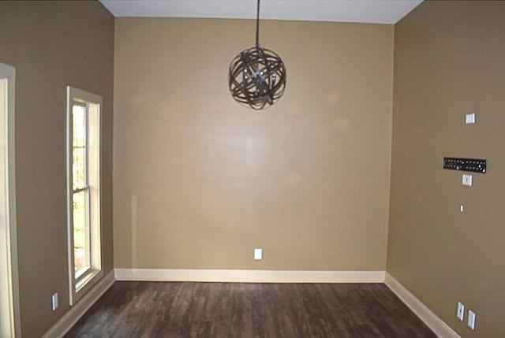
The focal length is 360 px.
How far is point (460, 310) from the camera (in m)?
2.772
